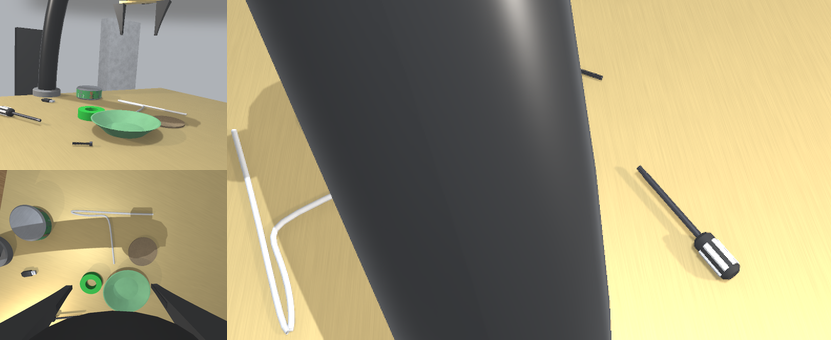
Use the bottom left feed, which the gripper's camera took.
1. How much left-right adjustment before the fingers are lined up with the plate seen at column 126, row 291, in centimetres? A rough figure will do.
5 centimetres to the right
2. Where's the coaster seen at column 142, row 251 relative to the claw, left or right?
Right
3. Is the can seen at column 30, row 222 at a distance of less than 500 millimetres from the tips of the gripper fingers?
Yes
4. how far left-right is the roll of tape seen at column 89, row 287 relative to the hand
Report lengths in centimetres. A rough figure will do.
7 centimetres to the left
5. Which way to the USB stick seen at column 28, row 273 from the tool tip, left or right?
Left
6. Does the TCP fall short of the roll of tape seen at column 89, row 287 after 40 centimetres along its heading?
No
